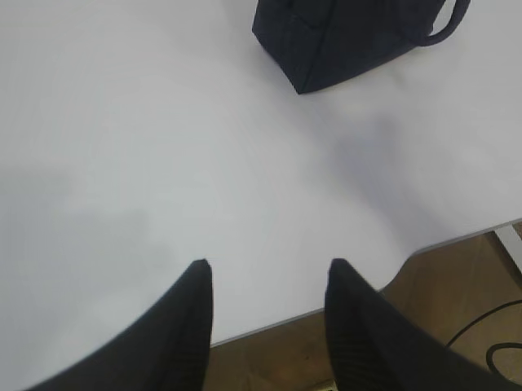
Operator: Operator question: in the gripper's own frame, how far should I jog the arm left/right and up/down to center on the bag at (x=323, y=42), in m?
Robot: Right by 0.065 metres, up by 0.060 metres
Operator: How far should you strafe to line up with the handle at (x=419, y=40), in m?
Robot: Right by 0.158 metres
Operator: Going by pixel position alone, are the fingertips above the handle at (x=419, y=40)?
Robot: No
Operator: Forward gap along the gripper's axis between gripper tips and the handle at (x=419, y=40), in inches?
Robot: ~13.5 inches
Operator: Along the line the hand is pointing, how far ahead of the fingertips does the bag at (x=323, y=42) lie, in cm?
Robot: ~38.4 centimetres
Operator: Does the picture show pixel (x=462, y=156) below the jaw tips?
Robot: No
